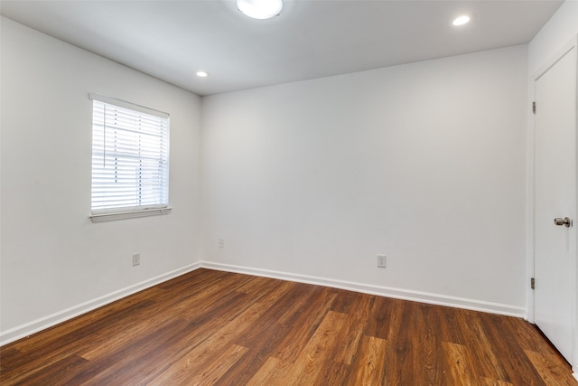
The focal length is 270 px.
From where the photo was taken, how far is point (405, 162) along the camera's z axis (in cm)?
289

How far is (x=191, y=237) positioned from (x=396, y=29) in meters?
3.40

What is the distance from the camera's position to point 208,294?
3.00m

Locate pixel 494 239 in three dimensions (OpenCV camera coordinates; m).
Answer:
(1.93, 0.43, 2.57)

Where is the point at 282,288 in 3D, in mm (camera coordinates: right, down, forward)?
(-79, 1110, 3164)

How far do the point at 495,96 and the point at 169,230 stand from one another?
384cm

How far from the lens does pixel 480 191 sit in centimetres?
261

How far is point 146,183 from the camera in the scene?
3230 mm

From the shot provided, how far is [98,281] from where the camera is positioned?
2.70 metres

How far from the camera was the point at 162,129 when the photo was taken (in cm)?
340

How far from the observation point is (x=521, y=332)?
7.25 feet

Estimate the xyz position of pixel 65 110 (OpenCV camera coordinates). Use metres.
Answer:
(-1.99, -0.73, 2.42)

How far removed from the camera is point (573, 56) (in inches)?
70.5

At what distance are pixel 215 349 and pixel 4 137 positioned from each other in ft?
7.34

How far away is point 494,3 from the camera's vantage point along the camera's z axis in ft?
6.22

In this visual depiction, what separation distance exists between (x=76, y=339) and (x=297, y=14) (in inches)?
117

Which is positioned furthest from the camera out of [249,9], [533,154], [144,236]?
[144,236]

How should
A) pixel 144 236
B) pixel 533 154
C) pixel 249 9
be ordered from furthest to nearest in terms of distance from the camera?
pixel 144 236
pixel 533 154
pixel 249 9

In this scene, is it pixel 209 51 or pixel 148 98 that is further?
pixel 148 98

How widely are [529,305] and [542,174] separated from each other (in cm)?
114

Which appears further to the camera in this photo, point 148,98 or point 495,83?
point 148,98

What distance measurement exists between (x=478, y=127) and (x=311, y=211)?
1904 millimetres

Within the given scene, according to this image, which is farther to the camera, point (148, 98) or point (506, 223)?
point (148, 98)
